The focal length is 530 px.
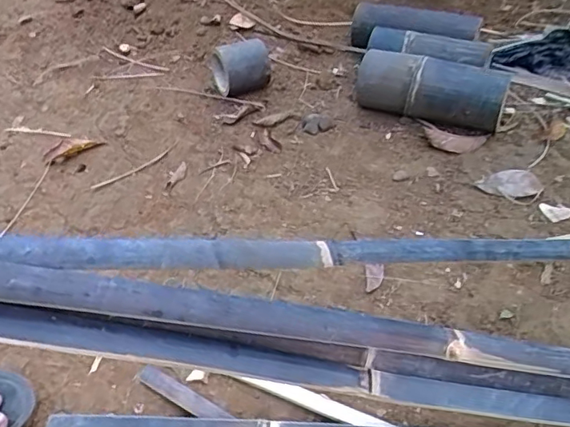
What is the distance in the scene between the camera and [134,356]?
385mm

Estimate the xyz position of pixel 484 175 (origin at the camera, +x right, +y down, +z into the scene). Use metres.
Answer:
(0.316, -0.060, 0.839)

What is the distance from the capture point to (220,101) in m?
1.032

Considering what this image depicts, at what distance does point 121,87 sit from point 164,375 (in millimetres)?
664

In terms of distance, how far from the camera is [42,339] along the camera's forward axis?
37.0cm

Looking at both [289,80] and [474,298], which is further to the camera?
[289,80]

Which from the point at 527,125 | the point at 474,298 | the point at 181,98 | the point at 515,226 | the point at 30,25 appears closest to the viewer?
the point at 474,298

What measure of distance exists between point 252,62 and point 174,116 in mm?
178

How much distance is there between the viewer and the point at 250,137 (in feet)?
3.122

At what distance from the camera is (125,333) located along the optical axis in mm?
393

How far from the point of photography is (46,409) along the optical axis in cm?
60.4

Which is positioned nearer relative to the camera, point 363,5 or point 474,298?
point 474,298

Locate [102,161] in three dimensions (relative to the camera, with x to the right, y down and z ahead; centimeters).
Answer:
(-31.2, -8.8, 90.4)

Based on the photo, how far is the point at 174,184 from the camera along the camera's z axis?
0.857 m

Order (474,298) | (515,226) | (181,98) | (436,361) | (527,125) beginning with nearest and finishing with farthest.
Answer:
(436,361) < (474,298) < (515,226) < (527,125) < (181,98)

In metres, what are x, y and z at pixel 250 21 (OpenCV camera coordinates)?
(-0.078, -0.431, 1.189)

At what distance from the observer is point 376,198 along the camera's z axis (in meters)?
0.827

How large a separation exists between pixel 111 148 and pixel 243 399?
52.6 centimetres

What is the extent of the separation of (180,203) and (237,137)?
7.44 inches

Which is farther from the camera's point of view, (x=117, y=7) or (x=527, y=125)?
(x=117, y=7)

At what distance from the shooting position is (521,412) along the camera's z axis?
0.481 m

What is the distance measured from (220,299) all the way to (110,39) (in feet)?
3.195

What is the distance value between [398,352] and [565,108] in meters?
0.736
